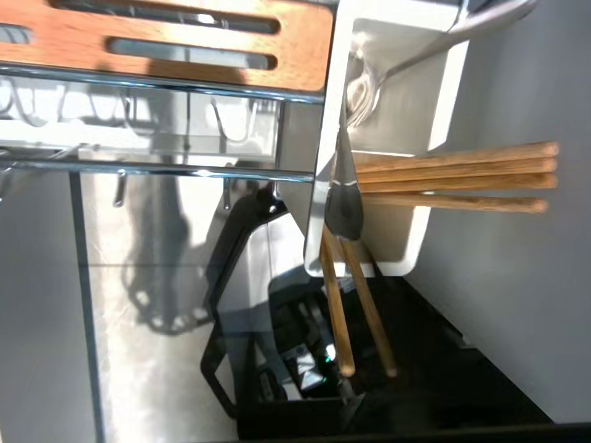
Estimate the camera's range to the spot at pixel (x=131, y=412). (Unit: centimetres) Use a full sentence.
The distance between the lens and the spot at pixel (x=131, y=412) is 99.2cm.
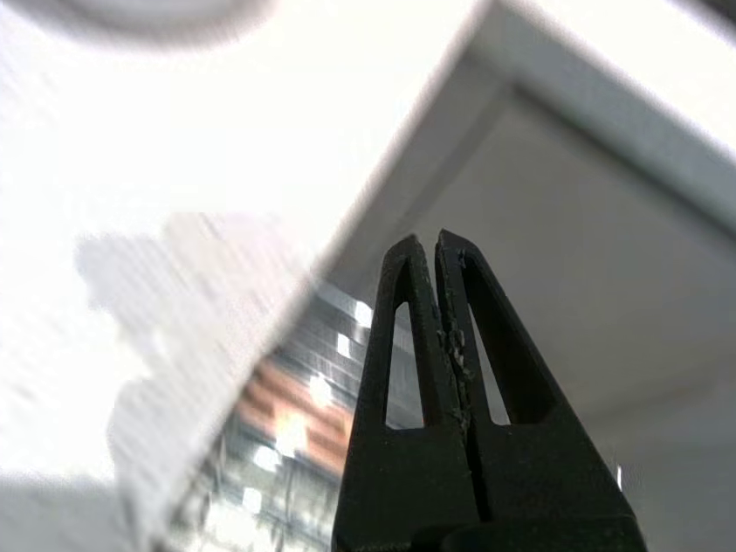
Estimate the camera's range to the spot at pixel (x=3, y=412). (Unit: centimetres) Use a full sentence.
The distance between the lens and the spot at pixel (x=3, y=412) is 16.6cm.
